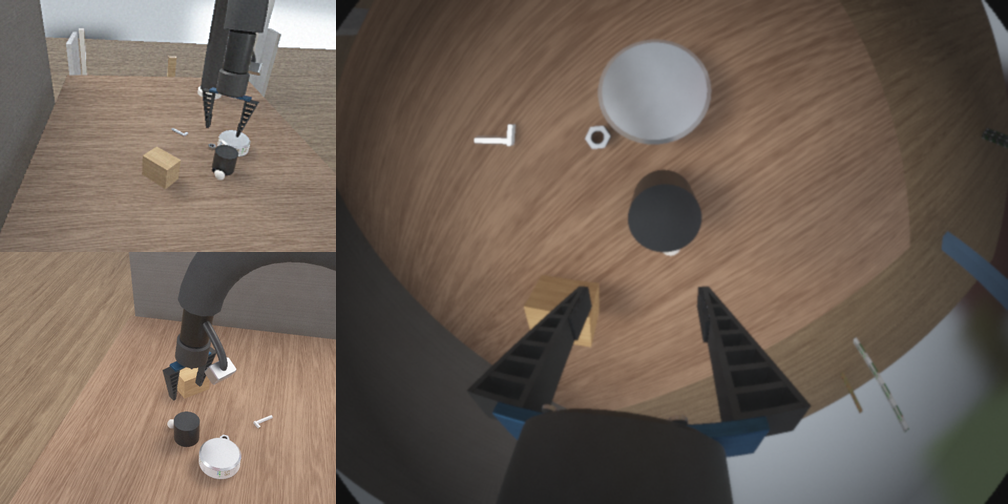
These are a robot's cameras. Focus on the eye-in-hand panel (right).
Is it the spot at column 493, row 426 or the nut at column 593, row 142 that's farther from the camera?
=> spot at column 493, row 426
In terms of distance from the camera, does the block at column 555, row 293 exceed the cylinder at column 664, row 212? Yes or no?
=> yes
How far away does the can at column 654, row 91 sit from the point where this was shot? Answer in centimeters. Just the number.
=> 15.5
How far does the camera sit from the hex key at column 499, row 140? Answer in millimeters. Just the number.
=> 182
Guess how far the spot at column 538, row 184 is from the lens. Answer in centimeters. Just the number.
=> 21.6
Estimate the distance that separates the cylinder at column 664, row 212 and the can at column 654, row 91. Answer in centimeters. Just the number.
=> 9.2
